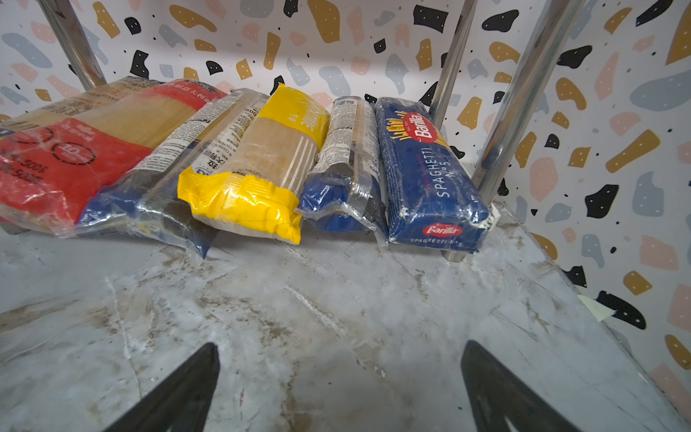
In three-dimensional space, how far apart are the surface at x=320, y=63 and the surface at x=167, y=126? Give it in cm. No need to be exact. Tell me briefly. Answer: Roughly 27 centimeters in a straight line.
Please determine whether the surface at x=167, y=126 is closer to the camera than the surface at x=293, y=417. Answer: No.
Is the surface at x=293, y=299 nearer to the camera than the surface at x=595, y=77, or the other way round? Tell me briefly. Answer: Looks like the surface at x=293, y=299.
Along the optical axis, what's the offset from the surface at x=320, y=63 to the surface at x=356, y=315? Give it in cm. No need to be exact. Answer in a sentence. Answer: That's about -20 centimeters.
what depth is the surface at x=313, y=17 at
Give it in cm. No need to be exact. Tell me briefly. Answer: Somewhere near 38 centimeters.
